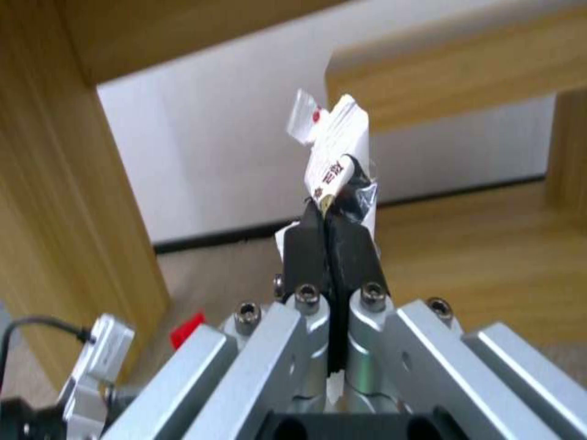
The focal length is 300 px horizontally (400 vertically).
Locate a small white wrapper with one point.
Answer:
[335,146]

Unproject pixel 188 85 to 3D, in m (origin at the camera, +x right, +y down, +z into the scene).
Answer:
(-0.375, -0.352, 1.049)

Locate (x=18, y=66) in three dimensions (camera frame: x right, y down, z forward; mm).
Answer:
(-573, -235, 610)

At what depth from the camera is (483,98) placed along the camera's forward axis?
0.456m

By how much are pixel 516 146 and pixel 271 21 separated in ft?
2.789

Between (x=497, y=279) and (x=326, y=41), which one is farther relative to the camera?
(x=326, y=41)

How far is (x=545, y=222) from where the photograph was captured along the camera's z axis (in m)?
0.693

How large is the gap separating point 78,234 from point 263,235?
64.3cm

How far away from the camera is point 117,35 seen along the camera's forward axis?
2.299 ft

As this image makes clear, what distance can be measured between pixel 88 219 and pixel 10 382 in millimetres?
569

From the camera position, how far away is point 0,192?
0.559 meters

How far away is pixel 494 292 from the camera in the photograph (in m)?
0.593

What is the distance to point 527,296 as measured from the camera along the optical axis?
577 mm

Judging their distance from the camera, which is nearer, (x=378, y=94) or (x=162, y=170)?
(x=378, y=94)

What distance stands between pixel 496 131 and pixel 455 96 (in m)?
0.632

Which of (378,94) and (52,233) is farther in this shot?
(52,233)

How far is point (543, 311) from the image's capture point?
0.583 m

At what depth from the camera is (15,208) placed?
57.8 centimetres
